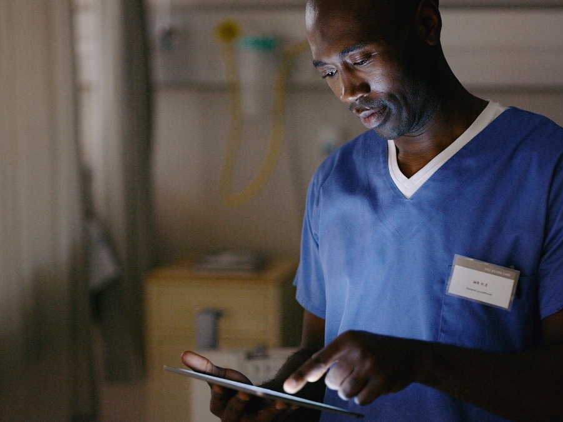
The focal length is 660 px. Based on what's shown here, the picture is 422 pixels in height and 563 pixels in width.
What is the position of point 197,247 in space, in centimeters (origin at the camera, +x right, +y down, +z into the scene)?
(-40, 17, 317)

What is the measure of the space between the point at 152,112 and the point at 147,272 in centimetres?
72

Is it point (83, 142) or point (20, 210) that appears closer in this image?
point (20, 210)

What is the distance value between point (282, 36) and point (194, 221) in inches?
37.4

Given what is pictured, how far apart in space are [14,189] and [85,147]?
1.04m

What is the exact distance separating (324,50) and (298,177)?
6.72ft

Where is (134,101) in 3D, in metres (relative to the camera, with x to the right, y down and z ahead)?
(-0.63, -0.47, 2.85)

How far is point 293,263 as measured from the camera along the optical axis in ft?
9.56

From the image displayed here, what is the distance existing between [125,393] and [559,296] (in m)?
2.28

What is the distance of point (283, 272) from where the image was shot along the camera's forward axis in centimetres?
269

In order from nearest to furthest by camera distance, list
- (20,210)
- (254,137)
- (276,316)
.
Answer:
1. (20,210)
2. (276,316)
3. (254,137)

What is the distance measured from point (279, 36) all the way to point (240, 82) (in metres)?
0.26

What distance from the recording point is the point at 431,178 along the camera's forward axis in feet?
3.50

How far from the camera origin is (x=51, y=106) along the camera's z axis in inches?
89.4

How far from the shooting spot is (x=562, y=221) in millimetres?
919

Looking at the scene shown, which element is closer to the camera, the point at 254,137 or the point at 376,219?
the point at 376,219

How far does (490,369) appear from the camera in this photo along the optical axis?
2.79ft

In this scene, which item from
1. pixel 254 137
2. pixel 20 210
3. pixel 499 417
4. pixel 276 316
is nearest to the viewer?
pixel 499 417

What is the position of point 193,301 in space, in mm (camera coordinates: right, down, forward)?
(-346, 357, 2627)

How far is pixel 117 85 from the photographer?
2776 mm

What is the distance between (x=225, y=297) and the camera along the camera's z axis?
2606 mm

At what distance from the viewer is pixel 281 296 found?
2.59 meters

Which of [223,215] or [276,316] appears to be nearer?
[276,316]
